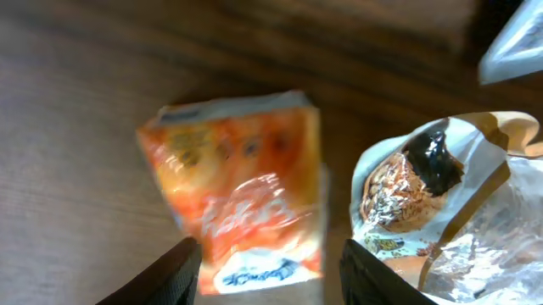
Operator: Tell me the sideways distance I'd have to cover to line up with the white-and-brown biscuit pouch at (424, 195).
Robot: 5.2 centimetres to the right
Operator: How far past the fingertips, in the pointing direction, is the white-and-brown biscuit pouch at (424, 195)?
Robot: ~0.5 centimetres
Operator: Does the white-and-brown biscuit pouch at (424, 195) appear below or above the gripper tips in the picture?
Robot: above
